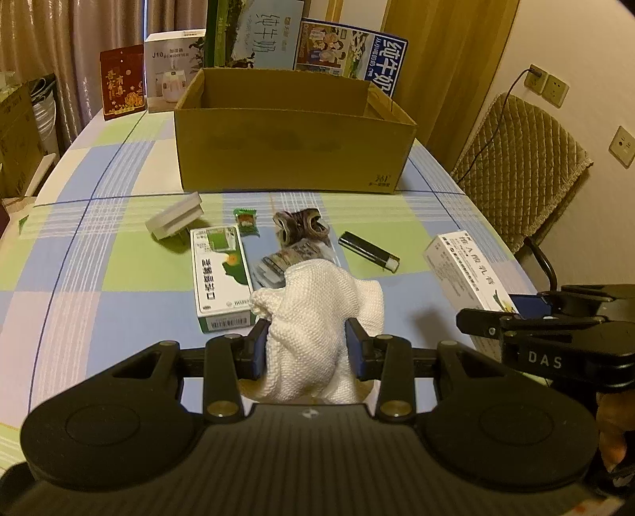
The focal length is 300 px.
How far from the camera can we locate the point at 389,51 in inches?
23.97

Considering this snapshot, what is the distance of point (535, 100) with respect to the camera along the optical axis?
0.673 metres

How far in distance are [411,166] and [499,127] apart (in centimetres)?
55.1

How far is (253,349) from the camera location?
0.332 feet

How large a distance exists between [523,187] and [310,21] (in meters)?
0.776

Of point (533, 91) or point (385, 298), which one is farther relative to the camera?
point (533, 91)

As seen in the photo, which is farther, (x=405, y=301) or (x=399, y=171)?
(x=399, y=171)

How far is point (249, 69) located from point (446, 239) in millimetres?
464

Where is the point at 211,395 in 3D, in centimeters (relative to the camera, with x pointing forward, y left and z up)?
(6.5, 2.5, -3.6)

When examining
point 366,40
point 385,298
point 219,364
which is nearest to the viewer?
point 219,364

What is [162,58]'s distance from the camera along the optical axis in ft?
1.575

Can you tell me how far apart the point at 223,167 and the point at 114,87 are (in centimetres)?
42.3

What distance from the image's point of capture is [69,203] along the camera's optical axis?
351mm

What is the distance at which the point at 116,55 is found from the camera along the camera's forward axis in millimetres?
437

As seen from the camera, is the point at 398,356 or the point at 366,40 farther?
the point at 366,40

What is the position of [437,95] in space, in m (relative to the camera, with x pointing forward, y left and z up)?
(0.847, -0.439, 0.533)

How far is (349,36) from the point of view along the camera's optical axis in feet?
1.884

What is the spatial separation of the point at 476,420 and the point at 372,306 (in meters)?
0.121

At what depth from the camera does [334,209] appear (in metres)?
0.432

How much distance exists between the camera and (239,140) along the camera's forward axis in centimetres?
36.1

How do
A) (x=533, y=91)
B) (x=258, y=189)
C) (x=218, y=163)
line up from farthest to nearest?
(x=533, y=91) > (x=258, y=189) > (x=218, y=163)

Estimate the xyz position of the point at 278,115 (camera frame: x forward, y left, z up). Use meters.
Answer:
(0.343, 0.039, 0.170)

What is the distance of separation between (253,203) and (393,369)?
368 mm
